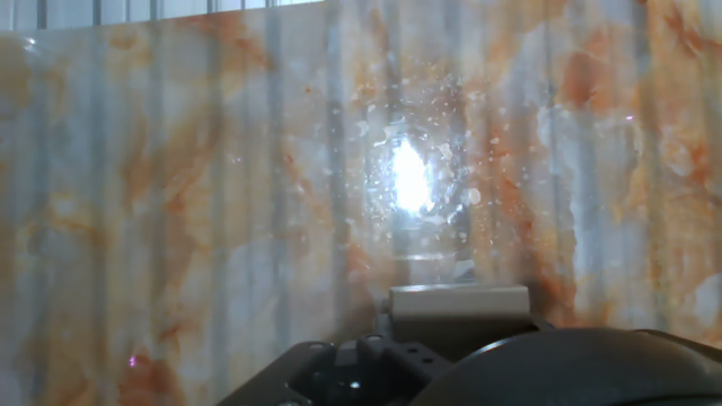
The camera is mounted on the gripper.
estimated depth of the spot at 339,150: 15.0 inches.
d(the spot at 292,77, the spot at 522,252): 8.4 inches.
camera range to the spot at 404,190: 14.8 inches.
camera depth of the spot at 292,77: 15.2 inches.
distance from the spot at 404,190 to the spot at 248,232: 4.7 inches.
the spot at 592,94 → the spot at 339,150 length: 7.5 inches.
